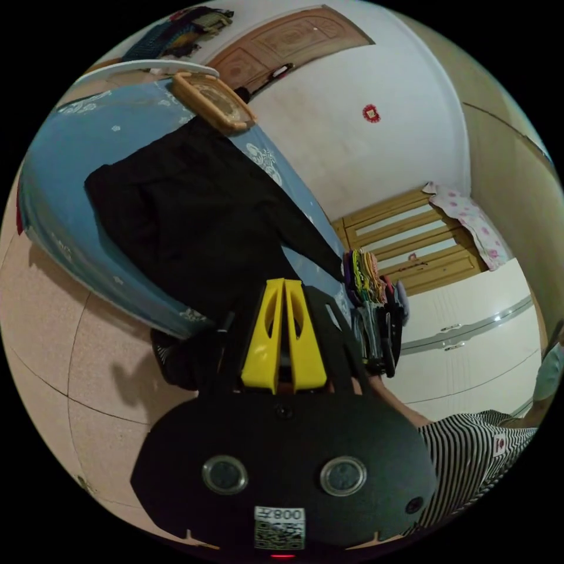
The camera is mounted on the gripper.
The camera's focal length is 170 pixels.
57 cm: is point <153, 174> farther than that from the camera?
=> no
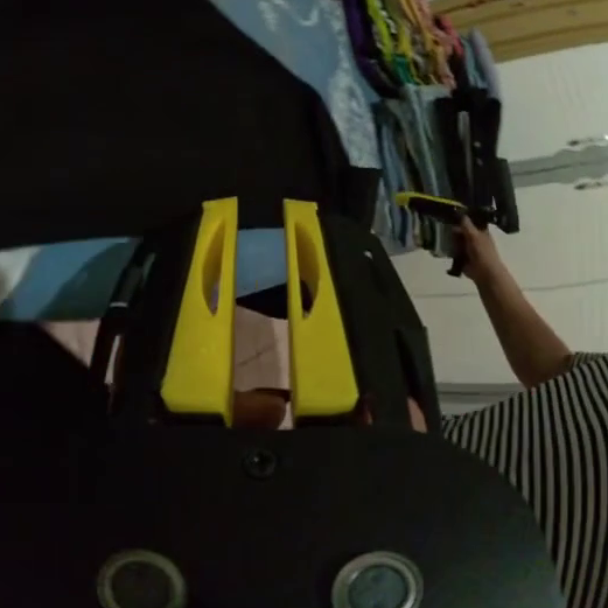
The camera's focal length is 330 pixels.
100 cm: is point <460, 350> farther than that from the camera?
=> yes
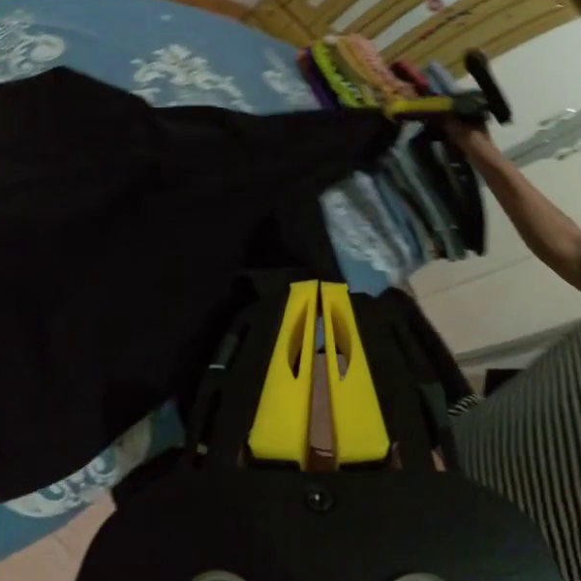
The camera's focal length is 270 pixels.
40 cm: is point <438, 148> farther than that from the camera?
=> yes
